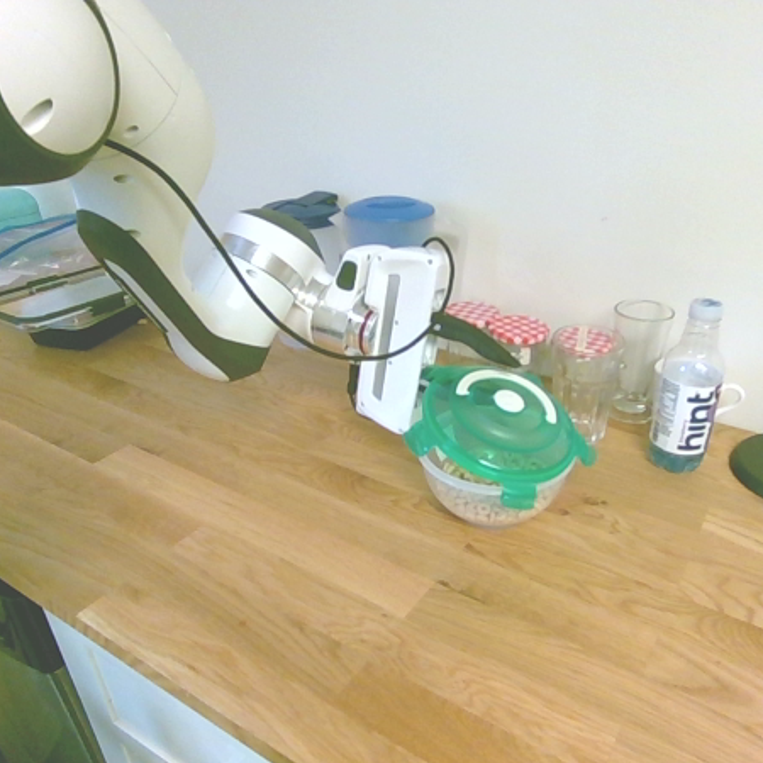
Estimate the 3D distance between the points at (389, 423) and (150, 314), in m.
0.271
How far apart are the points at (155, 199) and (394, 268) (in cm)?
25.7
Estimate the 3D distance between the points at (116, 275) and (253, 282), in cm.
13.7
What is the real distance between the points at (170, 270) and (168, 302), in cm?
3.0
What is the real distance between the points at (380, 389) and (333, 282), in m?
0.127
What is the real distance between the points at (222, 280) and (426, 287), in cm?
19.6
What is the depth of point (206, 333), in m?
0.594
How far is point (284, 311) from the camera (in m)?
0.666
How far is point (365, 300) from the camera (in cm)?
69.0
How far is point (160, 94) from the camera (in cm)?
42.9
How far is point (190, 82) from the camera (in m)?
0.453
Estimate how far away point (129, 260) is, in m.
0.490
